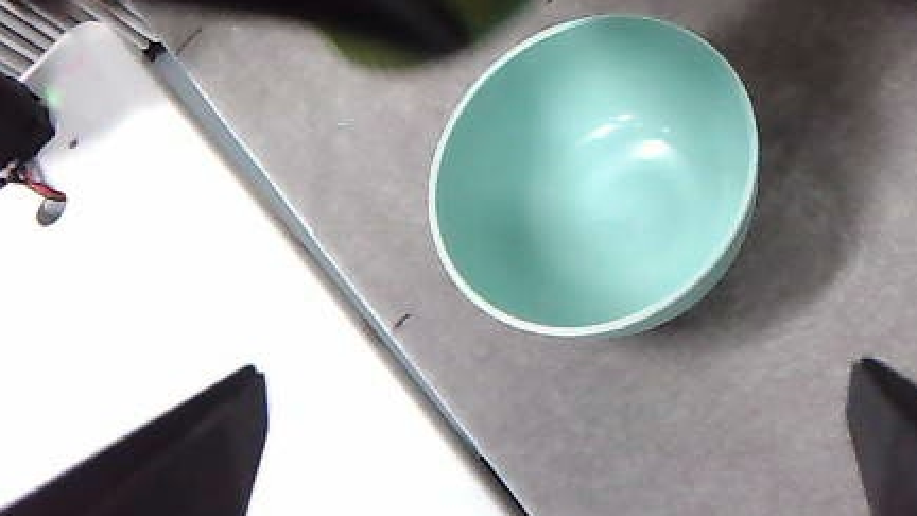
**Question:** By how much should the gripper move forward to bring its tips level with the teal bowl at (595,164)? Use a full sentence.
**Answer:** The axial distance from the jaws to the teal bowl at (595,164) is 249 mm.

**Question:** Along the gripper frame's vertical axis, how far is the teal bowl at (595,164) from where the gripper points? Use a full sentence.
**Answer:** The gripper's vertical error to the teal bowl at (595,164), expressed in its own frame, is 66 mm down.

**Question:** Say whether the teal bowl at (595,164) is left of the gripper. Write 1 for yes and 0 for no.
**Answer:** 0

